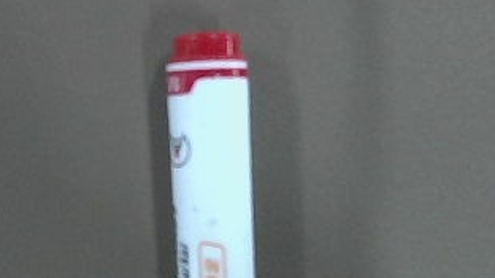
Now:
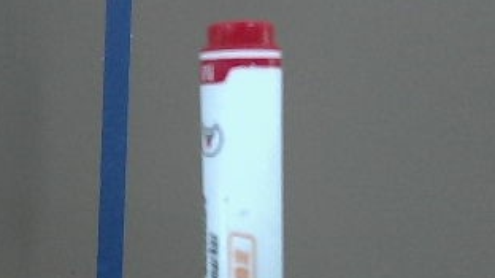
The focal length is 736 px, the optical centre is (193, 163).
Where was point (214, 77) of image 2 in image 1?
moved
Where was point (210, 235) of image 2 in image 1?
moved
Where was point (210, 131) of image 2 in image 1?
moved
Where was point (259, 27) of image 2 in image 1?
moved
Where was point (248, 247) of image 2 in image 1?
moved
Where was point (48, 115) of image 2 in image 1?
out of view
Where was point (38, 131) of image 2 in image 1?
out of view
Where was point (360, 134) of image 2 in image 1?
out of view
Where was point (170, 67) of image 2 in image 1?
out of view
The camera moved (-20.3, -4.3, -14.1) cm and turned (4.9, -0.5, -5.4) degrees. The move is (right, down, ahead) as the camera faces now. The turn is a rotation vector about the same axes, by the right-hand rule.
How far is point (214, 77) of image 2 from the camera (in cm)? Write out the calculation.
In image 1: it moved, so can't triangulate
Depth ≈ 12.2 cm
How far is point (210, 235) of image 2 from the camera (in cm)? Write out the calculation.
In image 1: it moved, so can't triangulate
Depth ≈ 12.7 cm
